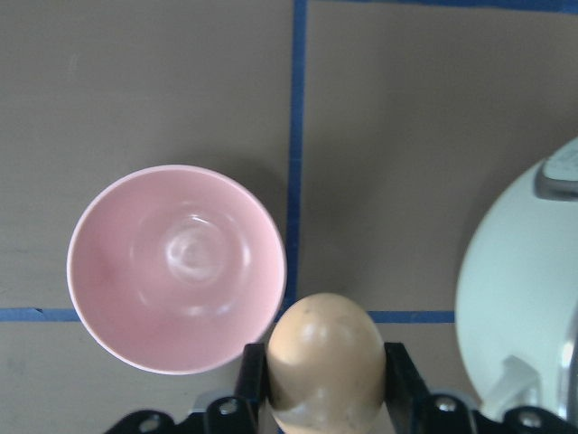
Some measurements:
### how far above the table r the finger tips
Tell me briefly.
The fingertips are 6.1 inches off the table.

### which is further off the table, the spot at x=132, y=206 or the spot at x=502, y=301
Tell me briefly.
Of the spot at x=132, y=206 and the spot at x=502, y=301, the spot at x=502, y=301 is higher.

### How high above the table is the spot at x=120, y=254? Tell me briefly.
Relative to the table, the height of the spot at x=120, y=254 is 1.0 inches.

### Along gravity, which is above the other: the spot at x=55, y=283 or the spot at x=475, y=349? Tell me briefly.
Of the spot at x=55, y=283 and the spot at x=475, y=349, the spot at x=475, y=349 is higher.

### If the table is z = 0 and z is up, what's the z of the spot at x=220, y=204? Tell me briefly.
Measured up from the table, the spot at x=220, y=204 is at 0.9 inches.

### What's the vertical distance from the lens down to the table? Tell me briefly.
The lens's height over the table is 12.0 inches.

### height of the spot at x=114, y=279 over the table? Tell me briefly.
The spot at x=114, y=279 is 1.2 inches above the table.

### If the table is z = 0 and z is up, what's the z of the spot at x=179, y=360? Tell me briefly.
The spot at x=179, y=360 is 1.8 inches above the table.

